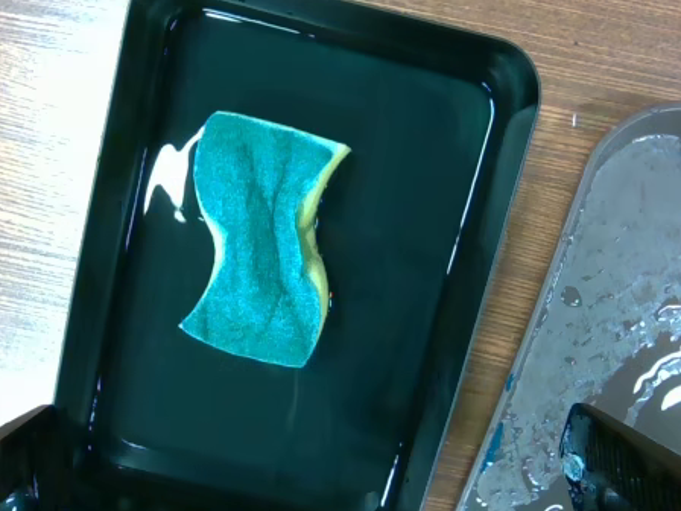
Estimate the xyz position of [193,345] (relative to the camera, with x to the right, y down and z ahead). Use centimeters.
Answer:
(-8.1, 5.0, 26.8)

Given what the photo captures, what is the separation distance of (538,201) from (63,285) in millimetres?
262

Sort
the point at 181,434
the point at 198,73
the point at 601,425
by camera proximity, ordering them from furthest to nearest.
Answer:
1. the point at 181,434
2. the point at 198,73
3. the point at 601,425

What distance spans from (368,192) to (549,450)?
17.8 centimetres

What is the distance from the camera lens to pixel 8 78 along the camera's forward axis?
0.823 feet

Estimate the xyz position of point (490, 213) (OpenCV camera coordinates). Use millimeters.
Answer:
(72, -20, 240)

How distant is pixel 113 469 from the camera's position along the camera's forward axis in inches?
10.66

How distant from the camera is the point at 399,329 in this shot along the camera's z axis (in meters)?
0.27

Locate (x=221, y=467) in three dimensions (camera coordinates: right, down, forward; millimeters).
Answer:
(-68, 120, 276)

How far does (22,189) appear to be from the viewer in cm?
25.7

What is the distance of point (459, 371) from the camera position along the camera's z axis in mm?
240

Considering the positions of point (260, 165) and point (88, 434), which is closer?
point (260, 165)

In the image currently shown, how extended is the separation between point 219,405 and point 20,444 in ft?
0.66

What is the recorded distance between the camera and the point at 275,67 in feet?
0.83

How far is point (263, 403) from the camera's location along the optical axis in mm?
273

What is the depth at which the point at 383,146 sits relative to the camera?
0.26 metres

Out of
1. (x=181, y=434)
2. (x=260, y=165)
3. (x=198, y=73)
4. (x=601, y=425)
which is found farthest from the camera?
(x=181, y=434)

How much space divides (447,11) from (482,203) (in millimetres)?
101

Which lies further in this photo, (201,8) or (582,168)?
(582,168)

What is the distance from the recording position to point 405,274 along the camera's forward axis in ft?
0.88

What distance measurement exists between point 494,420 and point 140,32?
27.2 centimetres

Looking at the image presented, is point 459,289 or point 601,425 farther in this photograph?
point 459,289

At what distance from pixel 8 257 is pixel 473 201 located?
9.95 inches
